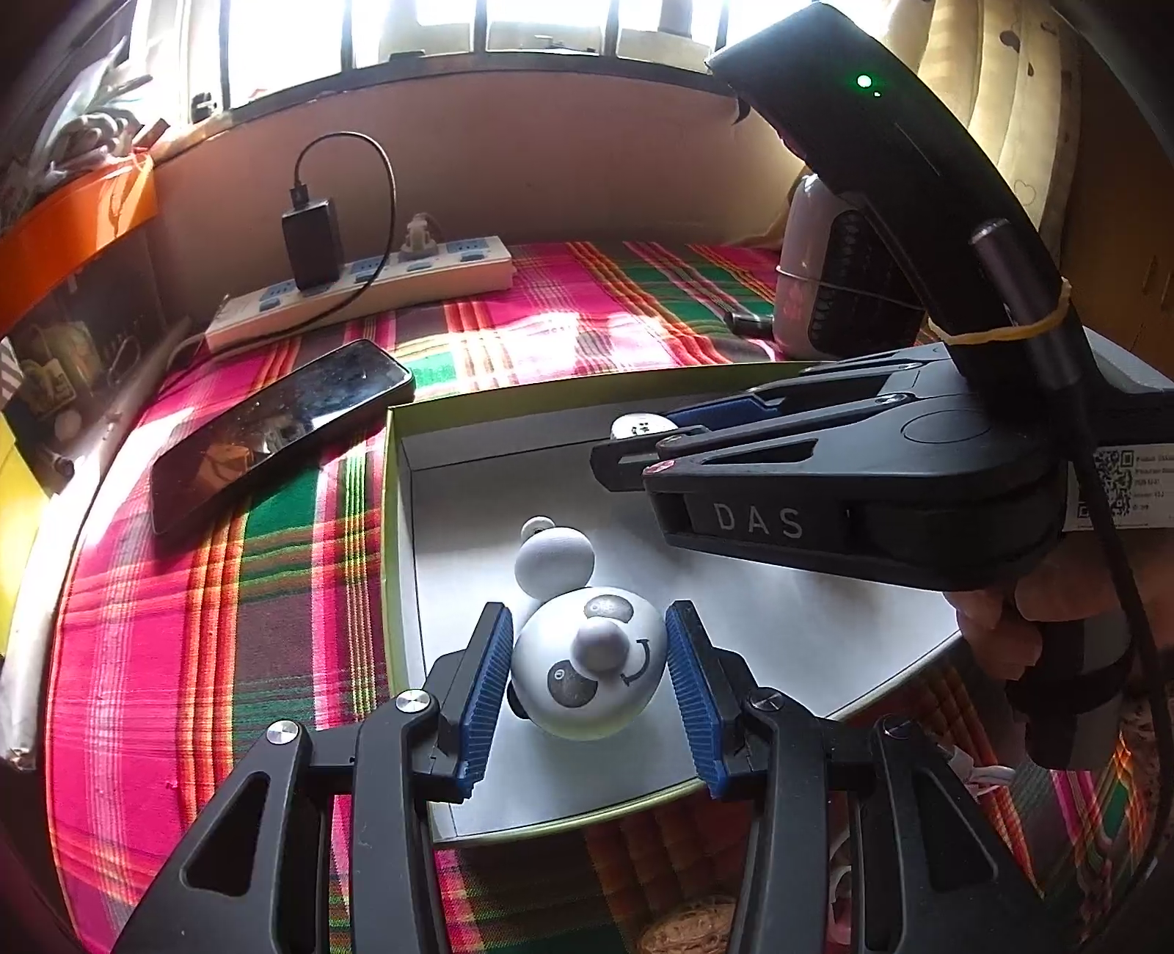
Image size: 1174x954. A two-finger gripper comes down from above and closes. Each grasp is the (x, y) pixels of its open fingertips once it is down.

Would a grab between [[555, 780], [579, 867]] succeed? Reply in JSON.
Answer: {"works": true}

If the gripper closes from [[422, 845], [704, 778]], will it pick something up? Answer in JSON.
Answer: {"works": false, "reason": "blocked"}

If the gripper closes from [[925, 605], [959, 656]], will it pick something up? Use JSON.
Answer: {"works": false, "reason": "slips"}

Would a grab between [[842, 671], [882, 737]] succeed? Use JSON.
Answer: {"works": true}

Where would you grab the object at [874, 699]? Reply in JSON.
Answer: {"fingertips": [[883, 651], [912, 710]]}

